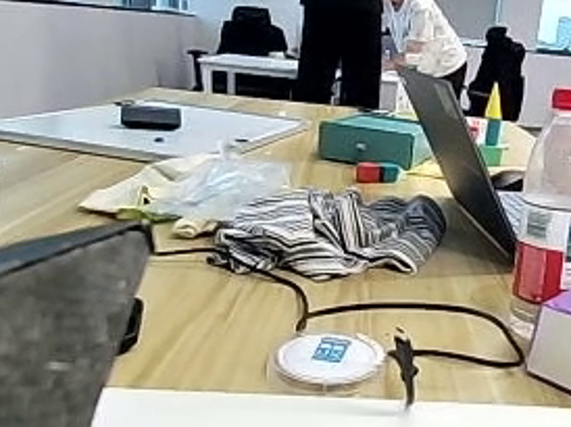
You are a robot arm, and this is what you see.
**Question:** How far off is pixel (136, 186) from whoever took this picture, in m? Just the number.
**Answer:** 0.853

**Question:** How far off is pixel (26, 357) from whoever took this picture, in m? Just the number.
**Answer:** 0.071

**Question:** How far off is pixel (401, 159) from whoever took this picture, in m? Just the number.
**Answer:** 1.090

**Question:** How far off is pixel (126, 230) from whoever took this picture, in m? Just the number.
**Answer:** 0.093

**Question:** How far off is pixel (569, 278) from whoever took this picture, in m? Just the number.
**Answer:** 0.529

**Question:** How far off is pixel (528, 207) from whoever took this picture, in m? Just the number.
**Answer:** 0.542

